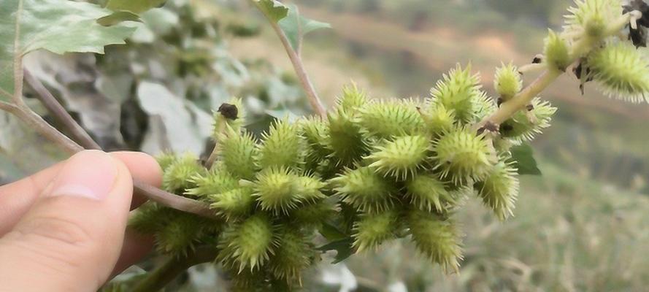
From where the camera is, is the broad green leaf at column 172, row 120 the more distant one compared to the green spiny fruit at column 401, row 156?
Yes
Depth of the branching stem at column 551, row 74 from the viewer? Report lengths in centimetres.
24.2 centimetres
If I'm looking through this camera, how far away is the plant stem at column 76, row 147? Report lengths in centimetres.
27.6 centimetres
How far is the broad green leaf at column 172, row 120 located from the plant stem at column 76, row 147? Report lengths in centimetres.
14.0 centimetres
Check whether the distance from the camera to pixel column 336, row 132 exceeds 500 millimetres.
No
